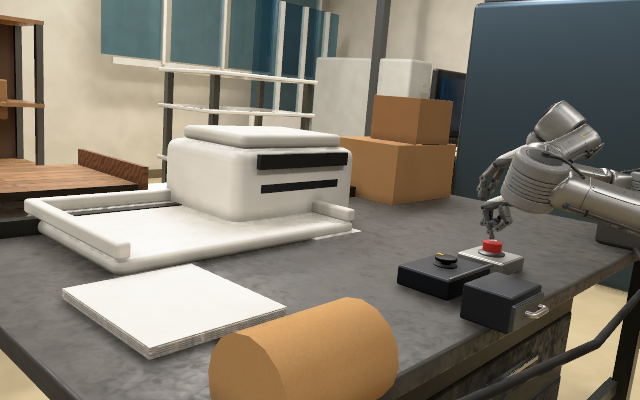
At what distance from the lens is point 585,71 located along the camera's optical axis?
14.591 ft

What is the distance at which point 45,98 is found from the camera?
665.0cm

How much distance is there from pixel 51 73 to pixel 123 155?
1.357 m

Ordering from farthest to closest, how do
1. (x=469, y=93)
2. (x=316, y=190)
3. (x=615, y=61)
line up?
(x=469, y=93), (x=615, y=61), (x=316, y=190)

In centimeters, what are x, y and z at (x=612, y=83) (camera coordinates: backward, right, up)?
(-432.1, 224.2, 89.3)

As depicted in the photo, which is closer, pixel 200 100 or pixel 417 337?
pixel 417 337

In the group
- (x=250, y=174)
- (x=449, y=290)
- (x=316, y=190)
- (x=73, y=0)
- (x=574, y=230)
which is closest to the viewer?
(x=449, y=290)

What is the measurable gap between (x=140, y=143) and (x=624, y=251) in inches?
262.73

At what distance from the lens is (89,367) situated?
0.946 m

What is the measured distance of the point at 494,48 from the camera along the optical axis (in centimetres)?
494.4

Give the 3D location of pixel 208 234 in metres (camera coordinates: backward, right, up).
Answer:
(-1.677, -0.332, -0.103)

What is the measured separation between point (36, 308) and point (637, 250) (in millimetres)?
1938

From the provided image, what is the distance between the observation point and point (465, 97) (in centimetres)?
517.7

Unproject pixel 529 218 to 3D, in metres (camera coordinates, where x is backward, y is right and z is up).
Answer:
(-2.579, 0.958, -0.085)

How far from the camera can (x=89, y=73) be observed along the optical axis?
274.50 inches

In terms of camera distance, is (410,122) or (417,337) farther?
(410,122)

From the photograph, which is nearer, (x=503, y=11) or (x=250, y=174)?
(x=250, y=174)

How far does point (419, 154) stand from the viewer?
2.710 metres

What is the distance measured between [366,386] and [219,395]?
0.736 feet

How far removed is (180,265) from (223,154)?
1.577ft

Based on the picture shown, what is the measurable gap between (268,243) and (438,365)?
2.467ft

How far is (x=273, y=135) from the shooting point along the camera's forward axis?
196.2 centimetres

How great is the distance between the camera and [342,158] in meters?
2.146
